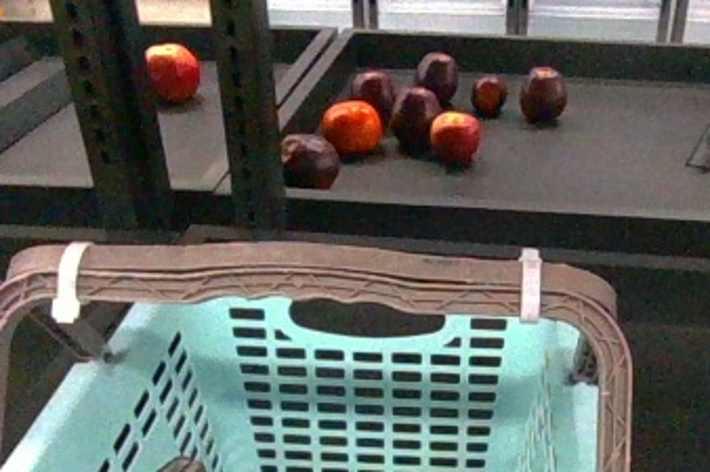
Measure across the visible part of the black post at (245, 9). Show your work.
Real size ≈ 4.9 cm
Opposite edges: (213, 13), (265, 7)
Apparent size = √((265 - 213)² + (13 - 7)²) = 52 px
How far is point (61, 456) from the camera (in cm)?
41.9
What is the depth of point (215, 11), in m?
0.781
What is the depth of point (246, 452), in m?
0.634
